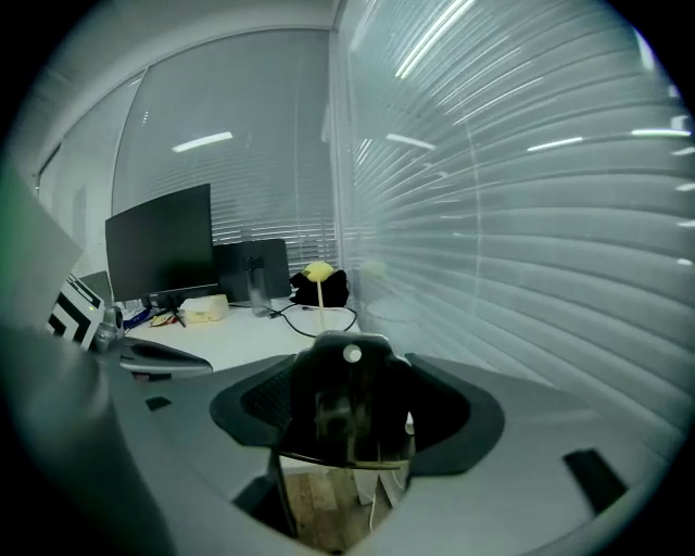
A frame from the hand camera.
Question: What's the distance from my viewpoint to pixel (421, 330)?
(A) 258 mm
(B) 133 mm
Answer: (A)

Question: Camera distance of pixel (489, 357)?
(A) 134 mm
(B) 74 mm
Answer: (A)

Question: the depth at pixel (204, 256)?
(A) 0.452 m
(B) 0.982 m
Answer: (A)

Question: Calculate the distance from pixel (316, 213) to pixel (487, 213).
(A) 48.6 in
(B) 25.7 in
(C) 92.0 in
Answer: (B)

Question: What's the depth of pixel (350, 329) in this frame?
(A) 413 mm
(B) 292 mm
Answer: (A)

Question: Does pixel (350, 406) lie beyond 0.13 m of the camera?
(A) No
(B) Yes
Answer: (A)

